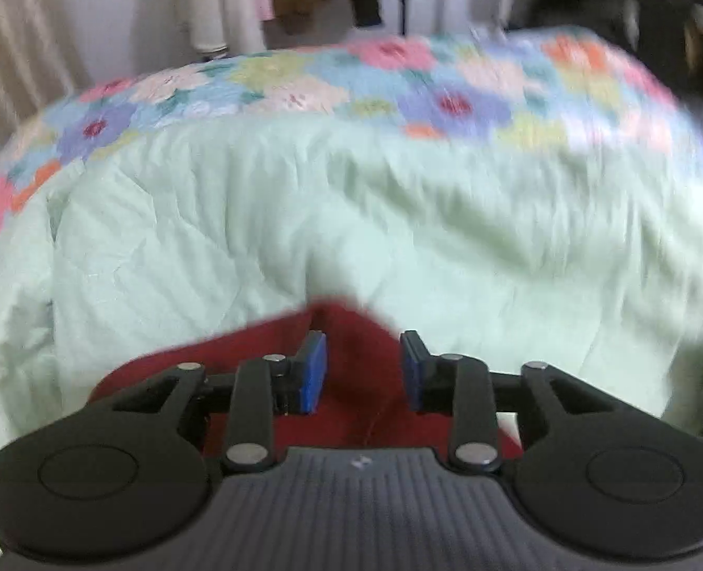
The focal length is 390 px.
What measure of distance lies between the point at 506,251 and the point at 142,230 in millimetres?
298

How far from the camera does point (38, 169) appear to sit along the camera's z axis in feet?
1.456

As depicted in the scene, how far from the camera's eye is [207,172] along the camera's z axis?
0.931 feet

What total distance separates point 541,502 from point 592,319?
0.311 metres

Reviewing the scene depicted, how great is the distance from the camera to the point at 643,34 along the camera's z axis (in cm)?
68.7

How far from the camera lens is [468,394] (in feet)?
0.266

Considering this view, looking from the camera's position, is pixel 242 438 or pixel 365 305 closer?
pixel 242 438

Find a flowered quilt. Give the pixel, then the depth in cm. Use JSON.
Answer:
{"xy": [407, 79], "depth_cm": 50.6}

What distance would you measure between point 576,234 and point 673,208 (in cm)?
14.3

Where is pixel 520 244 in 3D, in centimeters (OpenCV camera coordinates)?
(13.6, -3.2, 29.2)

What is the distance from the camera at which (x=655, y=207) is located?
29.0cm

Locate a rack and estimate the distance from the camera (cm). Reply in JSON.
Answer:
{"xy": [403, 10], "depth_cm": 78.9}

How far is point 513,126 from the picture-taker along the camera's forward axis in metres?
0.453

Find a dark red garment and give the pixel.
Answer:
(349, 339)

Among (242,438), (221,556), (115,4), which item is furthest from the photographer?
(115,4)

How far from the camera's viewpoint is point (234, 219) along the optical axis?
28.8 cm

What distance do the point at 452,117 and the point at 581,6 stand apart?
2.562 ft

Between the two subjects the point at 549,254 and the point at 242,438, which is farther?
the point at 549,254

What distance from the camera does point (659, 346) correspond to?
0.281m

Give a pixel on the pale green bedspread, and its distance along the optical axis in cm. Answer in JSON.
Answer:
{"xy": [302, 219], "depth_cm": 27.7}

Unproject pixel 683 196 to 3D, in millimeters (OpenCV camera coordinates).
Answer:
(347, -86, 287)
